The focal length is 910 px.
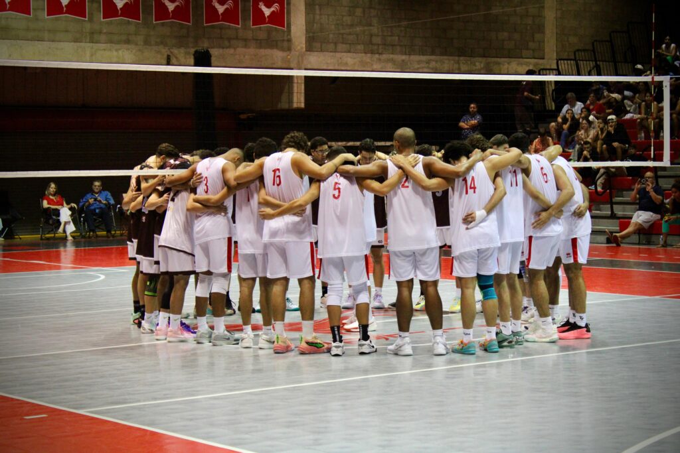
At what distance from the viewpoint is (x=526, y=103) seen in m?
24.1

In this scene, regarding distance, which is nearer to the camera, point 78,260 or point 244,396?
point 244,396

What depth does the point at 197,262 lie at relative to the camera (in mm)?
9039

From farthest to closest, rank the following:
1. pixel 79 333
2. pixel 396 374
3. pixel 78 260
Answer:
pixel 78 260
pixel 79 333
pixel 396 374

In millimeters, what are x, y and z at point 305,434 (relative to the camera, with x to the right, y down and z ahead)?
(-214, 1301, 5672)

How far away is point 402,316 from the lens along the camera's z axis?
26.8ft

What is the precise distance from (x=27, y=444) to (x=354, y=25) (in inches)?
868

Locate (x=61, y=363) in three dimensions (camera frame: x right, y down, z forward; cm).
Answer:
(-250, 123, 814)

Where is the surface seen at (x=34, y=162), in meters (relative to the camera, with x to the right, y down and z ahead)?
(-8.24, -1.72, 24.42)

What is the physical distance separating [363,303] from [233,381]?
1.58 meters

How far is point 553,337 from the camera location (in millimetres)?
8789

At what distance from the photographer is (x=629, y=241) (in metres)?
19.8

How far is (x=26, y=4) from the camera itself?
2264 centimetres

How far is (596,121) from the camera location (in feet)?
68.5

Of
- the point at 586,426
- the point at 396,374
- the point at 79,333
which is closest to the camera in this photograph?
the point at 586,426

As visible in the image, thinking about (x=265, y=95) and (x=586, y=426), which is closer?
(x=586, y=426)

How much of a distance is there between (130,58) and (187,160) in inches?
575

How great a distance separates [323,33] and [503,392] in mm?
20342

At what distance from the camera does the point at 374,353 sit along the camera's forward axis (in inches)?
331

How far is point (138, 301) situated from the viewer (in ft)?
34.0

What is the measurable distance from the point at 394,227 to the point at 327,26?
18.6 meters

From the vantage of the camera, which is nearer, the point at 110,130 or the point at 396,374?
the point at 396,374

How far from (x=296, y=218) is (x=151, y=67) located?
3.52m
